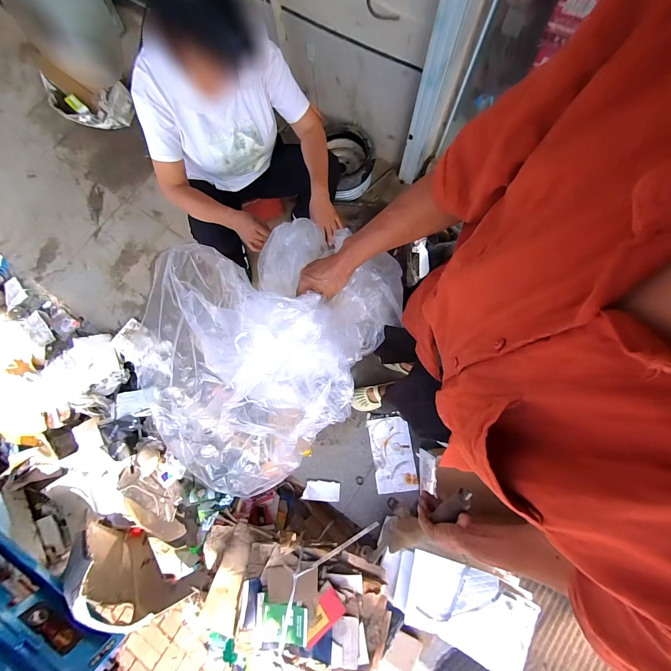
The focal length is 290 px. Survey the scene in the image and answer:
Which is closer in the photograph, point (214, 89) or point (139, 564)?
point (214, 89)

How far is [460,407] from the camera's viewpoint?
0.278m

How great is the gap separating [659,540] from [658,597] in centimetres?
3.0

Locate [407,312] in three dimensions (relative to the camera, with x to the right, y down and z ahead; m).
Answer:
(0.130, -0.041, 0.533)

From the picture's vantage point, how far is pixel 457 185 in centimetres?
33.5

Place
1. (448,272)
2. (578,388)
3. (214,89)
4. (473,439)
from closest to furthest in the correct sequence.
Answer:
(578,388)
(473,439)
(448,272)
(214,89)

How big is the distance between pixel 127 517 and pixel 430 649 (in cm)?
143.6

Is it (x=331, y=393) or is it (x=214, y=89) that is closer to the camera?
(x=331, y=393)

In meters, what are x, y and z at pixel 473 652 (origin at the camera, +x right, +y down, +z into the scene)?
(0.413, 0.950, 0.884)

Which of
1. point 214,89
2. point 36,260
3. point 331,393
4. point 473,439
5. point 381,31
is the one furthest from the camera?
point 36,260

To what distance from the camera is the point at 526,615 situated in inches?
34.33

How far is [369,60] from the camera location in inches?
46.71

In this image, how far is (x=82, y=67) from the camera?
1.469 m

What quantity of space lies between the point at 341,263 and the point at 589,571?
41.2 cm

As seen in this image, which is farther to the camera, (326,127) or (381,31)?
(326,127)

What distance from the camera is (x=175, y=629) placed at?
4.560 feet

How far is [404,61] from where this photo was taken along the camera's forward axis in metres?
1.065

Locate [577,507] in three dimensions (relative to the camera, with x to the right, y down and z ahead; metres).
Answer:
(0.131, 0.093, 0.159)

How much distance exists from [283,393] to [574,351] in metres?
0.433

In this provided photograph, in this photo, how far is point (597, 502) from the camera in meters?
0.151

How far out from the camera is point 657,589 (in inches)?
5.50

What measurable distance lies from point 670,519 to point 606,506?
21 millimetres

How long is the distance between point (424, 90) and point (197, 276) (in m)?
1.139
